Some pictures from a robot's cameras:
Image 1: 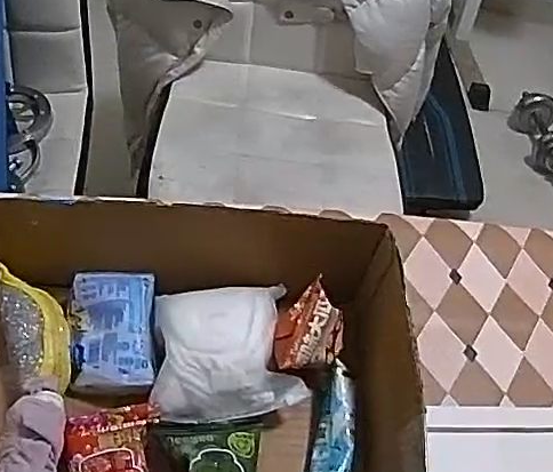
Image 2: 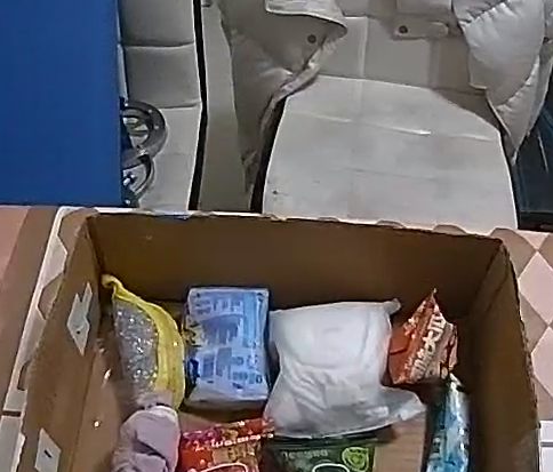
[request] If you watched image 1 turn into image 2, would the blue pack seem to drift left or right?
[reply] right
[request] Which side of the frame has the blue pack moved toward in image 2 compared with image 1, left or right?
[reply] right
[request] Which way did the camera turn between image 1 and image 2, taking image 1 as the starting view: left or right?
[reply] left
